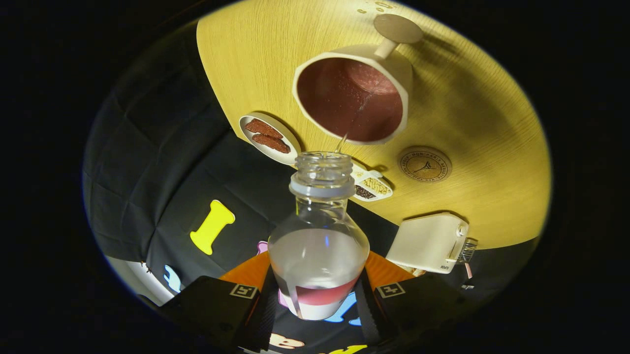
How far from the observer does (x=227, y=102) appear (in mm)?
355

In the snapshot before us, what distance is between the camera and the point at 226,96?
324 millimetres

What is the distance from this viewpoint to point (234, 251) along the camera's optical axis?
589mm

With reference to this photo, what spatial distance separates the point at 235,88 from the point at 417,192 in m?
0.52

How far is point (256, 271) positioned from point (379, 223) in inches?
25.60

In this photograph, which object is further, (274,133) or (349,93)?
(274,133)

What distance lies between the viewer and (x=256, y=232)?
24.89 inches

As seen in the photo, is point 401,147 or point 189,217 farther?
point 189,217

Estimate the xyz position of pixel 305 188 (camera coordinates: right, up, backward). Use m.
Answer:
(-0.006, -0.003, -0.080)

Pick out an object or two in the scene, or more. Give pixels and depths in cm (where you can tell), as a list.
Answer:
- cup (354, 93): 15.1 cm
- divided dish (371, 187): 40.6 cm
- plate (268, 137): 42.1 cm
- box (428, 242): 30.7 cm
- coaster (424, 164): 23.9 cm
- table (492, 123)

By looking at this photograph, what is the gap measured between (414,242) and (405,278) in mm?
387

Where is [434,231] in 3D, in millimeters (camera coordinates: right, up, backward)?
(293, -138, -310)

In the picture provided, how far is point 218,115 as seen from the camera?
2.346ft

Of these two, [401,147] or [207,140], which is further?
[207,140]

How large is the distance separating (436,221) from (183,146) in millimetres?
1123

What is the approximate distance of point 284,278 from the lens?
8.1 centimetres

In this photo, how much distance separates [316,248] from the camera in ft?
0.27

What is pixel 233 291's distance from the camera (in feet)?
0.20
